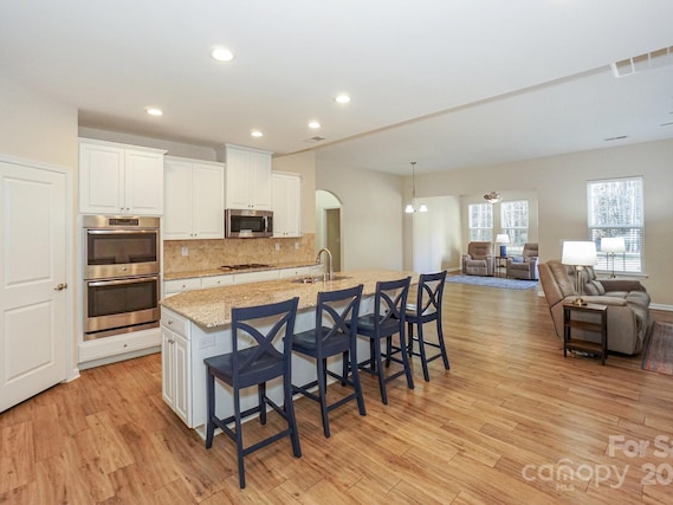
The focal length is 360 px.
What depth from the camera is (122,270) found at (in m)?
3.92

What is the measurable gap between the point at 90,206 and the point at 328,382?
296 centimetres

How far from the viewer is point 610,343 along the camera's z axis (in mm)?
3751

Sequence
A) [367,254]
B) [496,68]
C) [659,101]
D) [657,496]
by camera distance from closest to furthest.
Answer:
[657,496] → [496,68] → [659,101] → [367,254]

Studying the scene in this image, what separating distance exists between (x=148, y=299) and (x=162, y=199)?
116 centimetres

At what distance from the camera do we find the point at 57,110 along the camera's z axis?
347 cm

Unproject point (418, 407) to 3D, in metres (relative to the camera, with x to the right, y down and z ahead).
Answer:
(0.65, 1.22, 2.80)

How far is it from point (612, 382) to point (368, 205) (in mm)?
6211

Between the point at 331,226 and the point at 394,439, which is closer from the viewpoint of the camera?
the point at 394,439

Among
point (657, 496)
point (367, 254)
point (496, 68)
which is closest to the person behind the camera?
point (657, 496)

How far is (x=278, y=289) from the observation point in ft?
10.4

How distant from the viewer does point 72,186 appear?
11.7 ft

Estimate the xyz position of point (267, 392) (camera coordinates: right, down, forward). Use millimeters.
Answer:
(-523, 1075, 2789)

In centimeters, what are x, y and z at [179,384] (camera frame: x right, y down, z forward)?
(-107, 91, 251)

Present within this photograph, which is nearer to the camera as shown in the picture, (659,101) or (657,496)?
(657,496)

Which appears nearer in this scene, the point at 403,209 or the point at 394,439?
the point at 394,439

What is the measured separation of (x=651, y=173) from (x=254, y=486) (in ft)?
24.6

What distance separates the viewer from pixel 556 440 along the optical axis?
7.57 ft

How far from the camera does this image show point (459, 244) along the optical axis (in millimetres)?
12237

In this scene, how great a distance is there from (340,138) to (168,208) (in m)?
2.37

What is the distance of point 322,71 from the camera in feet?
9.39

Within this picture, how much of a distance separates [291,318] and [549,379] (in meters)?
2.61

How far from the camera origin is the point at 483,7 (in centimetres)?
202
